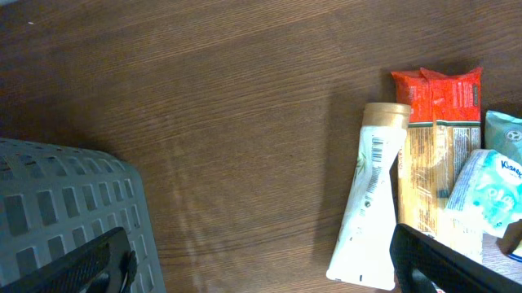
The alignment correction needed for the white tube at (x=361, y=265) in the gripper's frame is 11.7 centimeters right and 18.8 centimeters down.
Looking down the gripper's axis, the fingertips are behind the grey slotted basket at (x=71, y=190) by 11.1 centimeters.
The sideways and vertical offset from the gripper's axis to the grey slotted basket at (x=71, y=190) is 16.0 centimeters left and 5.7 centimeters down.
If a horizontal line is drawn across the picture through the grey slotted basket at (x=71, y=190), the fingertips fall below it.
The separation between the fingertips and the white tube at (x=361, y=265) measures 26.5 centimeters.
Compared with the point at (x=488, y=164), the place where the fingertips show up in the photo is lower.
